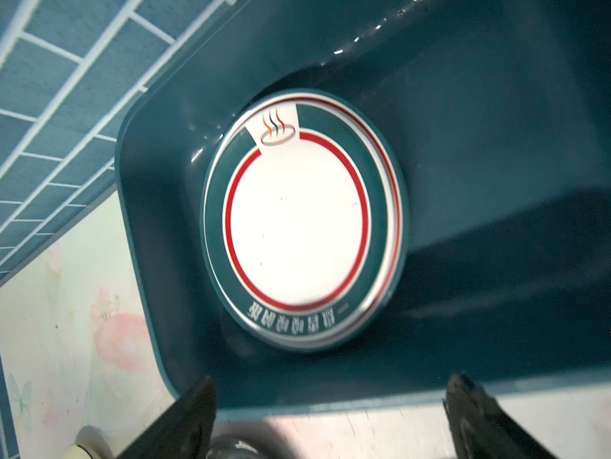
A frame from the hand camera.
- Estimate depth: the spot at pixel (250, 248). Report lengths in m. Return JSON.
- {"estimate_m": 0.234}
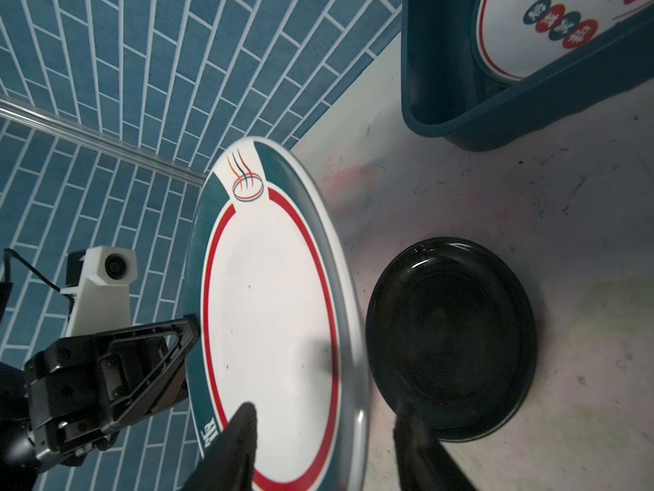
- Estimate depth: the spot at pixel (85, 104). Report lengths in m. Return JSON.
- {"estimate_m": 0.602}
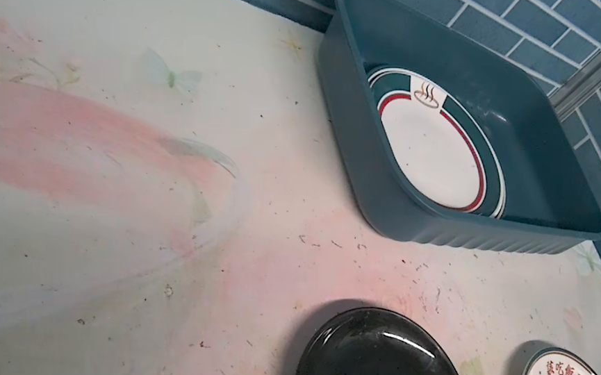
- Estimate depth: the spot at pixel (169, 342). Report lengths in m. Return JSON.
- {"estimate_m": 0.287}
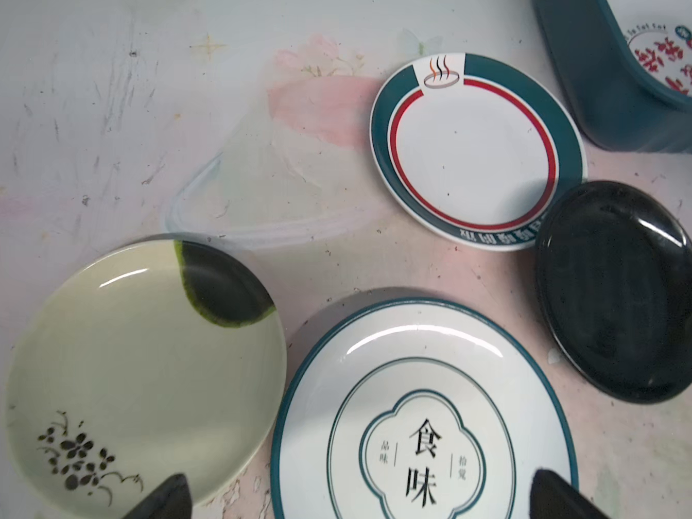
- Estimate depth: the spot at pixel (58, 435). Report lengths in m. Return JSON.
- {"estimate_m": 0.197}
